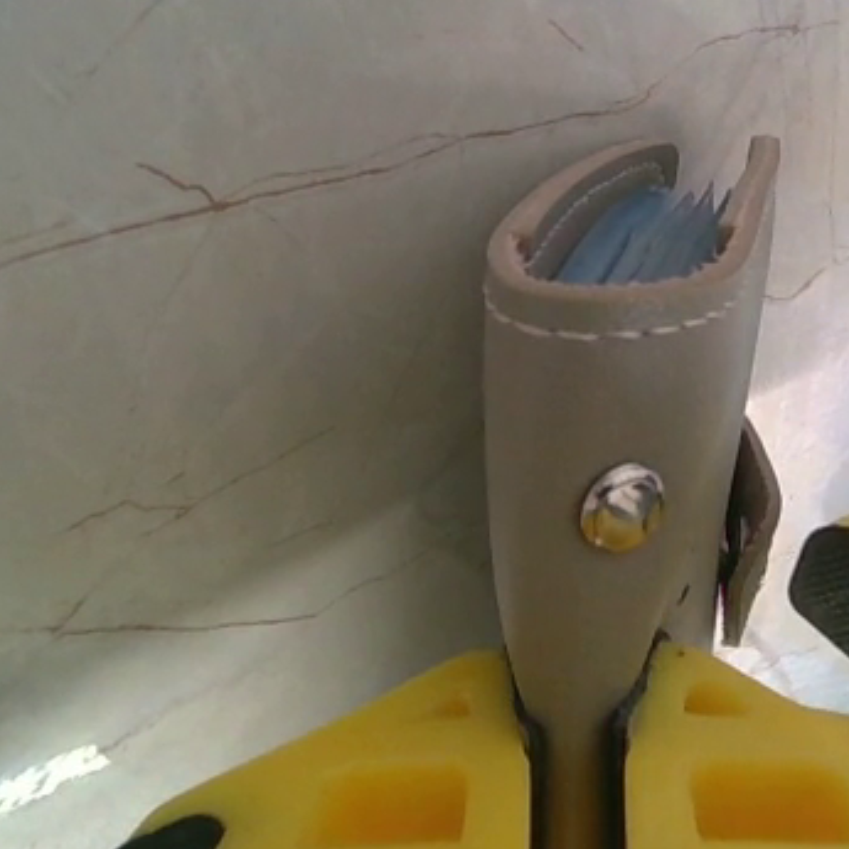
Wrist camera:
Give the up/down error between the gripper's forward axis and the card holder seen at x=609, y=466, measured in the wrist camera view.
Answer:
0.032 m up.
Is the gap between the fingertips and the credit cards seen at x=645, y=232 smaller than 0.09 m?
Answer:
Yes.
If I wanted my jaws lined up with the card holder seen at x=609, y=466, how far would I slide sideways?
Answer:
0.002 m right.
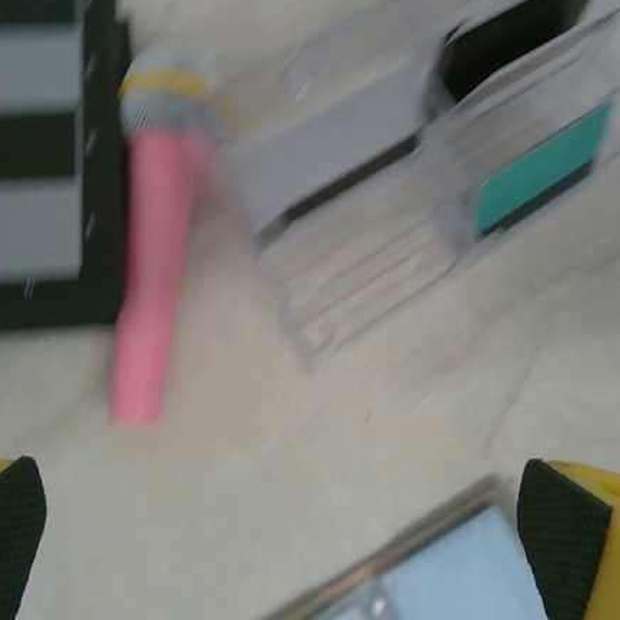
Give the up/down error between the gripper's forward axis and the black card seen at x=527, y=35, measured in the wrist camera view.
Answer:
0.062 m up.
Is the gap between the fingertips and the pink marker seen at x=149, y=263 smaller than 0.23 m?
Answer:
Yes.
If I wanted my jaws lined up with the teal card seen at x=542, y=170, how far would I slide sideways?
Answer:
0.130 m right.
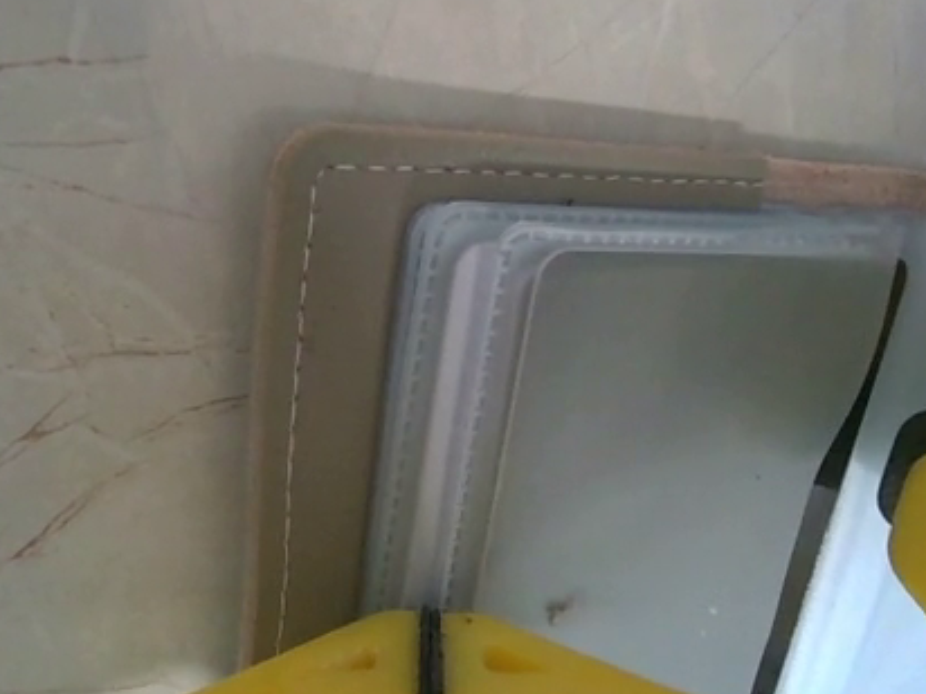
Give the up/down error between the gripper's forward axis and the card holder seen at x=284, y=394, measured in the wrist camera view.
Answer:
0.028 m up.
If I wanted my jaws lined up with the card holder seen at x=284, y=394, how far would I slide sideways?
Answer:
0.015 m left.
